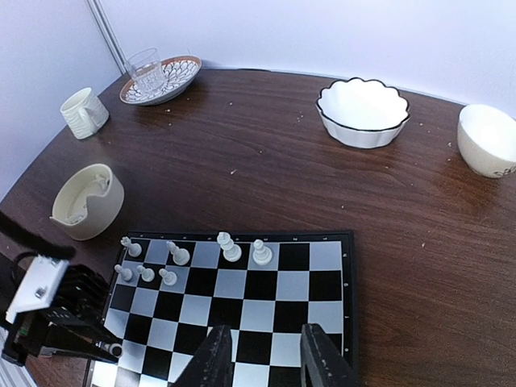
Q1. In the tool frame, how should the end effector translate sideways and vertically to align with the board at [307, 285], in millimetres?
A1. The gripper should go 42 millimetres to the right and 97 millimetres down.

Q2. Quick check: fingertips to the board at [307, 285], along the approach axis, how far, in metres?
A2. 0.131 metres ahead.

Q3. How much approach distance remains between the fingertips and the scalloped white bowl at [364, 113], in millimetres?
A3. Estimated 355 millimetres.

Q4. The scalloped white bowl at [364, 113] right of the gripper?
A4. yes

